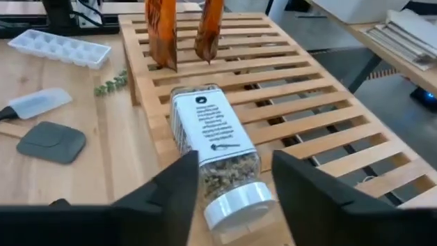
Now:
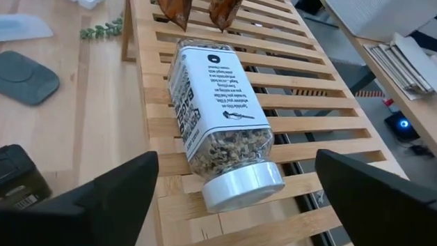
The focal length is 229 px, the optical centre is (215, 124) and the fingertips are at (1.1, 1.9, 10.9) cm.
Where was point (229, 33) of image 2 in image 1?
[217, 61]
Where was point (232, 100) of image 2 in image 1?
[218, 133]
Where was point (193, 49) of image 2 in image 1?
[182, 95]
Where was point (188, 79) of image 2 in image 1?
[181, 122]
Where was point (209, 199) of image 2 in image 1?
[210, 221]
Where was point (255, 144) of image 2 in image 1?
[243, 168]
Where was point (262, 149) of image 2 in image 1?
[251, 169]
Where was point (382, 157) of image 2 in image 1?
[384, 139]
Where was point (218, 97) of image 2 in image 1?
[205, 133]
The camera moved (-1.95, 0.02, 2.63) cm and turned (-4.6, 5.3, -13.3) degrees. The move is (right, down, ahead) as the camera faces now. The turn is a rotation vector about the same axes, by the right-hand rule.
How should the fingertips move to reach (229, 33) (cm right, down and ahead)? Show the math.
Match in image 1: (217, 61)
Lens distortion: small, but there's too little parallax to triangulate reliably
Estimated depth ≈ 25.5 cm
Right of the camera ≈ 1.7 cm
Down from the camera ≈ -10.2 cm
From the fingertips = (right, down, depth) - fingertips = (1.7, -10.2, 25.5) - (1.1, 1.9, 10.9) = (0.6, -12.1, 14.6) cm
Between the fingers? no
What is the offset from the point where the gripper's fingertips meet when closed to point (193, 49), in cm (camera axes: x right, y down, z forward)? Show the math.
Match in image 1: (182, 95)
Lens distortion: small
With the camera's turn undone = (182, 95) rotated by (4.6, -5.3, 13.3) degrees = (170, 66)
Shift in x = 170 - 193 = -23 px
Pixels from centre = 170 - 215 = -45 px
Depth = (focal length · move right - pixels from centre · move ahead) / shift = (229 · (-1.95) - (-45) · 2.63) / (-23) = (-446.55 - (-118.35)) / (-23) = -328.2 / (-23) = 14.3 cm
Right of the camera = (x - centre x) · depth / focal length = (193 - 215) · 14.3 / 229 = -1.4 cm
Down from the camera = (y - centre y) · depth / focal length = (49 - 124) · 14.3 / 229 = -4.7 cm
From the fingertips = (right, down, depth) - fingertips = (-1.4, -4.7, 14.3) - (1.1, 1.9, 10.9) = (-2.5, -6.6, 3.4) cm
Between the fingers? no
